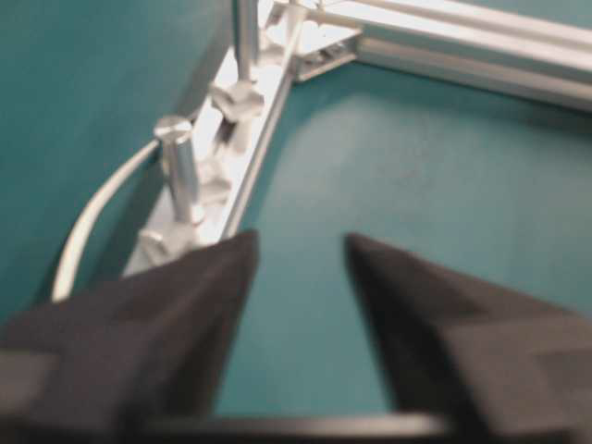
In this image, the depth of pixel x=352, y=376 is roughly 22.5 centimetres.
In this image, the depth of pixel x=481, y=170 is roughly 28.3 centimetres.
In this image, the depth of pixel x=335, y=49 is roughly 29.6 centimetres.
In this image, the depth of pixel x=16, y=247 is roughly 24.9 centimetres.
